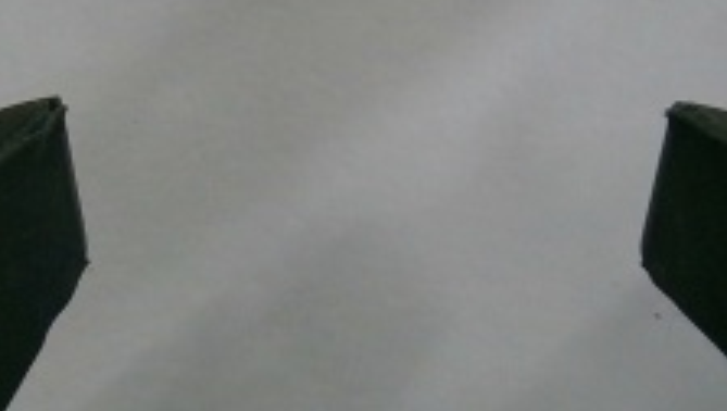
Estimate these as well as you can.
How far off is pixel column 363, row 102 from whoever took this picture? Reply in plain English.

Looking through the camera, pixel column 363, row 102 is about 6.0 in away.

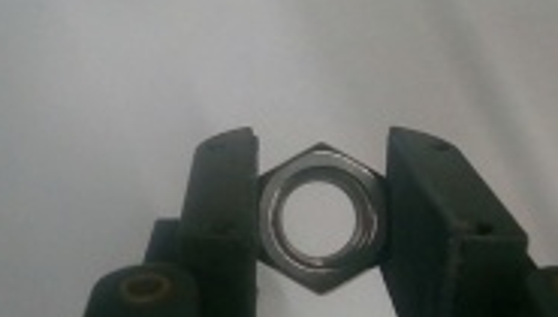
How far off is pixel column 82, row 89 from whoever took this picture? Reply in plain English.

Looking through the camera, pixel column 82, row 89 is about 7.1 in away.

